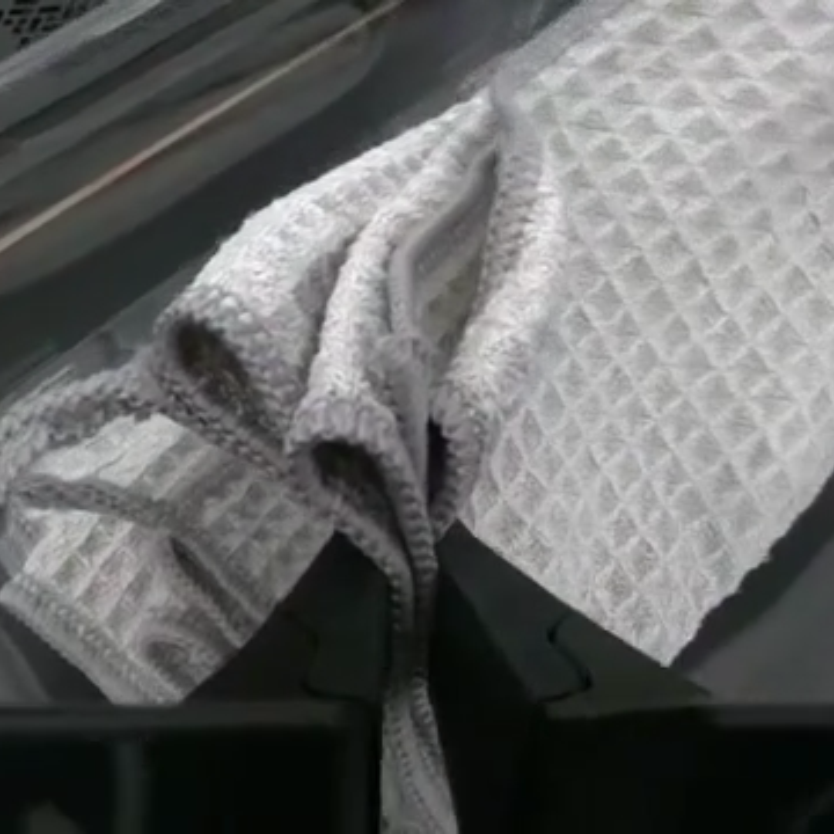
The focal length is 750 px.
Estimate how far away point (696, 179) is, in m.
0.132
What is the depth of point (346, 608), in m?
0.075
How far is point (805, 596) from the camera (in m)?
0.189
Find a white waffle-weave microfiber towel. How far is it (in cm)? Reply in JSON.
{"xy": [503, 355], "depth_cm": 9.8}
